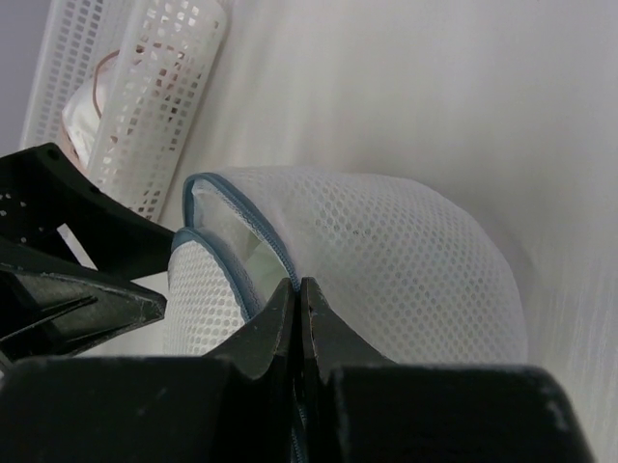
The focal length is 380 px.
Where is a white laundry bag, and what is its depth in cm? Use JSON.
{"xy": [404, 265], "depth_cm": 15.8}
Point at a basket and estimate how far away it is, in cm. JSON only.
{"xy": [166, 39], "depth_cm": 34.1}
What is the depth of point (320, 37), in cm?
30.9
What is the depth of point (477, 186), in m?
0.218
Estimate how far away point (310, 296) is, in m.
0.120
